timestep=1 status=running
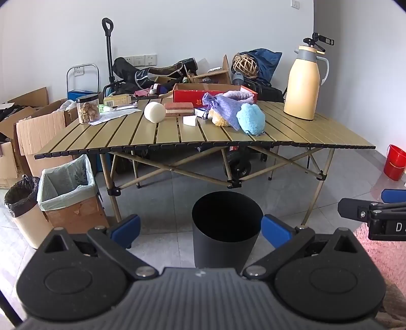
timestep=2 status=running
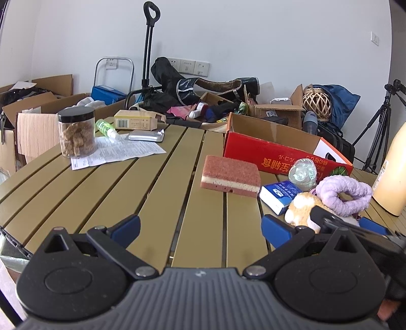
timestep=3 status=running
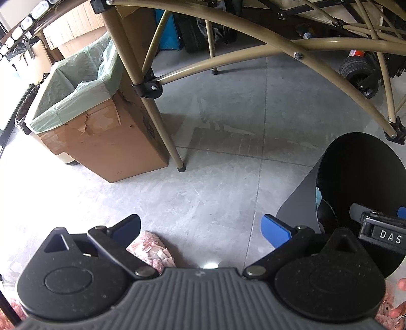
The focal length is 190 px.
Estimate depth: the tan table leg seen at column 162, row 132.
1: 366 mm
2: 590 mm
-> 1
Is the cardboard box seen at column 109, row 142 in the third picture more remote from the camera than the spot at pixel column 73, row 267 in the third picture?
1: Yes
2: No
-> 1
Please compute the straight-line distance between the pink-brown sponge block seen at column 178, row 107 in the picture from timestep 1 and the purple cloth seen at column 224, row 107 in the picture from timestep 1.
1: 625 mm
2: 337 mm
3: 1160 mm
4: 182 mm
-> 4
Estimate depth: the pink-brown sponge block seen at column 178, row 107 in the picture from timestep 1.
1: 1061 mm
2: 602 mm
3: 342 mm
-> 2
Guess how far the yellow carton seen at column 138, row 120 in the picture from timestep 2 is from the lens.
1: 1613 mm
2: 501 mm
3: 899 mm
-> 2
